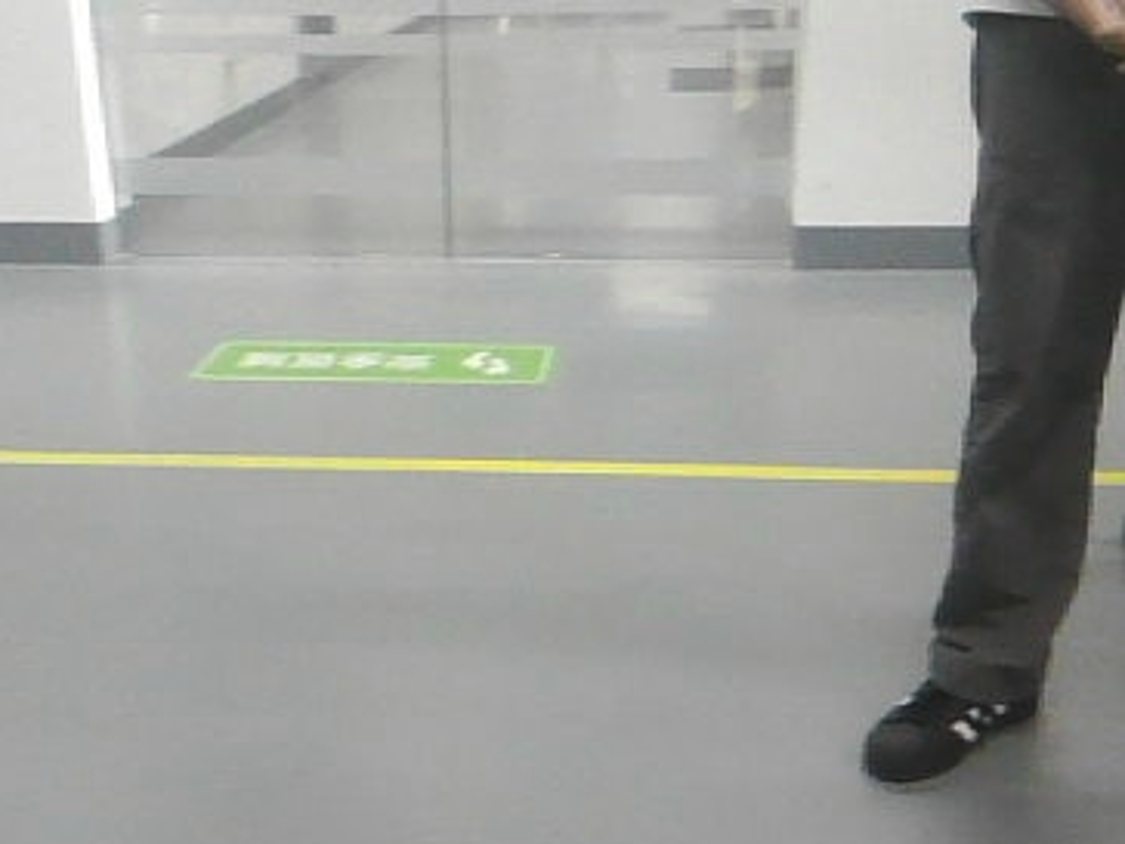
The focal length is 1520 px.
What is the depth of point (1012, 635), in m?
1.762
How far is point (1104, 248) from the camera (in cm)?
157.3
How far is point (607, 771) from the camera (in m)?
1.792
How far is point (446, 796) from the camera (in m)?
1.755
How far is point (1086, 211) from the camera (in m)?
1.546
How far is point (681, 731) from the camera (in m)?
1.890
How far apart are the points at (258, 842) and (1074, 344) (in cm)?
104.0
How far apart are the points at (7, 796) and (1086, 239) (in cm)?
134.2
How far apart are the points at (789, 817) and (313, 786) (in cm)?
55.3
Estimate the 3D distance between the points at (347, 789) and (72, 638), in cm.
59.0
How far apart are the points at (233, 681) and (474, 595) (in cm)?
40.5
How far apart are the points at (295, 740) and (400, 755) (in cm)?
14.8
